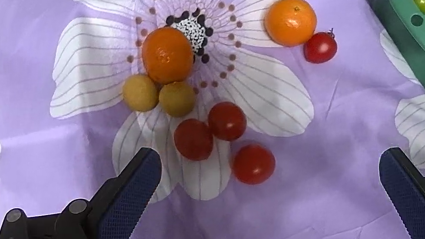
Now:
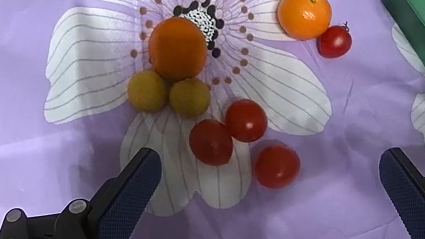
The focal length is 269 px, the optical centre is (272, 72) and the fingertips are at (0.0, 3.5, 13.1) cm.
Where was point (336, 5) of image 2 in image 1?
[322, 12]
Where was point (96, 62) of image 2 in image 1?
[96, 66]
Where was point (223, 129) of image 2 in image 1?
[205, 128]
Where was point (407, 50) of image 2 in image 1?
[395, 55]
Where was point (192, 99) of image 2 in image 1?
[178, 100]
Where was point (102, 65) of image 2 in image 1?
[101, 69]
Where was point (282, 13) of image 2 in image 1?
[269, 21]
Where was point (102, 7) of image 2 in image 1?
[103, 17]
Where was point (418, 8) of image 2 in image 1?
[403, 14]
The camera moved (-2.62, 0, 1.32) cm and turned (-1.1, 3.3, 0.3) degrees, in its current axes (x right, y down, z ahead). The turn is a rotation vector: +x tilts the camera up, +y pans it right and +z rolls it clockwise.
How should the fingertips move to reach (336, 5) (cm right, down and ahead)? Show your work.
Match in image 1: (322, 12)
Lens distortion: small
Corrected for the turn = (322, 12) rotated by (1.1, -3.3, -0.3) degrees = (306, 7)
Parallax in x = 306 - 336 = -30 px
Pixels from centre = 306 - 272 = 34 px
Depth = (focal length * move right - pixels from centre * move ahead) / parallax = (269 * (-2.62) - 34 * 1.32) / (-30) = (-704.78 - 44.88) / (-30) = -749.66 / (-30) = 25.0 cm
Right of the camera ≈ 6.2 cm
Down from the camera ≈ -6.5 cm
From the fingertips = (right, down, depth) - fingertips = (6.2, -6.5, 25.0) - (0.0, 3.5, 13.1) = (6.2, -10.0, 11.9) cm
Is that point where the fingertips would close? no
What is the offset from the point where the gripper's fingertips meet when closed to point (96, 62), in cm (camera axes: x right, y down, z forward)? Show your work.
Match in image 1: (96, 66)
Lens distortion: too large to triangulate
Depth by eye ≈ 14.8 cm
Right of the camera ≈ -11.5 cm
Down from the camera ≈ -0.6 cm
From the fingertips = (right, down, depth) - fingertips = (-11.5, -0.6, 14.8) - (0.0, 3.5, 13.1) = (-11.5, -4.1, 1.7) cm
Is that point where the fingertips would close? no
